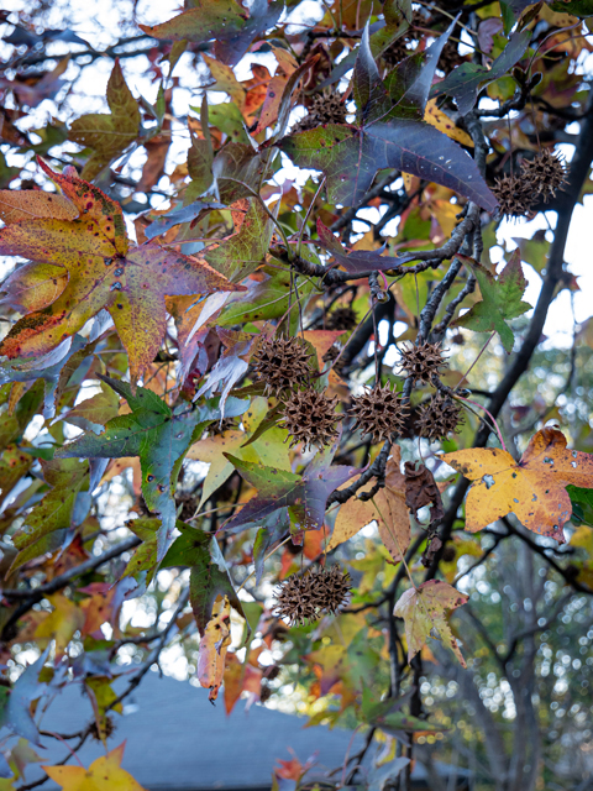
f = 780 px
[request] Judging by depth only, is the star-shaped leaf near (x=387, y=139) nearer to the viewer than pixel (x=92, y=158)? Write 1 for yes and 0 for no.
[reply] 1
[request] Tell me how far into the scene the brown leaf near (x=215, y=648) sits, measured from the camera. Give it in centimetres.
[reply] around 37.5 centimetres
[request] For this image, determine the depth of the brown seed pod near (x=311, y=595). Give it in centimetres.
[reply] around 37.4 centimetres
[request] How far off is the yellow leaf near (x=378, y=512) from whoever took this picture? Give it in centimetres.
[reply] around 41.3 centimetres
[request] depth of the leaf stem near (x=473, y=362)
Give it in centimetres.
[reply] around 39.9 centimetres
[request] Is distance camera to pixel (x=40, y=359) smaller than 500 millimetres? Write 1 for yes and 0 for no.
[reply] 1
